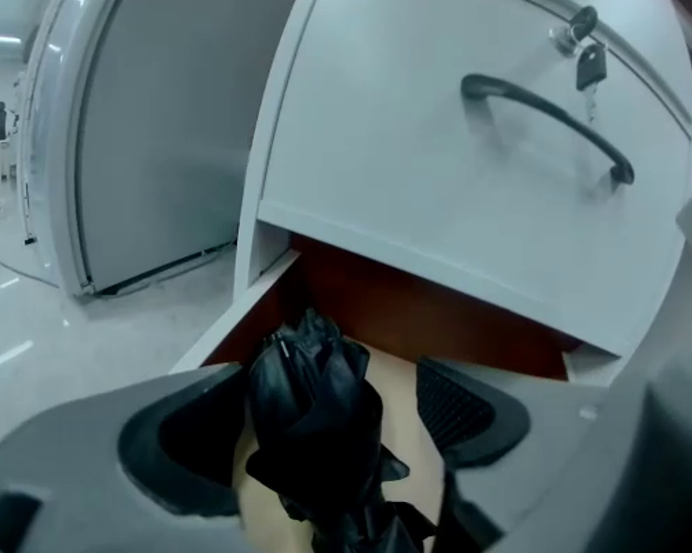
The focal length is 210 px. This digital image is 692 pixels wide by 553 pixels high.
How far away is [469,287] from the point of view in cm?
10.6

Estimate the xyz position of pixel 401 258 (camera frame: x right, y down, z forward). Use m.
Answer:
(0.030, -0.009, 0.110)

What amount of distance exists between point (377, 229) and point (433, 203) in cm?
3.3

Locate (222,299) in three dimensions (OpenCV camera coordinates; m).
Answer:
(-0.243, 0.049, 0.371)

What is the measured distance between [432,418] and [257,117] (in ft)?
2.452

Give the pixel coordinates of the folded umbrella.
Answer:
(310,390)

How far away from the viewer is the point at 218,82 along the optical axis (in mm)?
307

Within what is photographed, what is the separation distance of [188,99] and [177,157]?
0.125m

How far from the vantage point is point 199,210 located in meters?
0.432

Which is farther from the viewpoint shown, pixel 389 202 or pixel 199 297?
pixel 199 297

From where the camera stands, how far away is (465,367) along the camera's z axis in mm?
74

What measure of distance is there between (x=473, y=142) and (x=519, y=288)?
0.274 feet

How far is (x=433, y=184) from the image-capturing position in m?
0.100

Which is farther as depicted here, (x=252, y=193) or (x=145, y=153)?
(x=145, y=153)

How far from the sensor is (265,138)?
0.108 metres

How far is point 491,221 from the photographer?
0.098m

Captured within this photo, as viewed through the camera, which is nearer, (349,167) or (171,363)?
(349,167)

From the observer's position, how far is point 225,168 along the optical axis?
18.39 inches
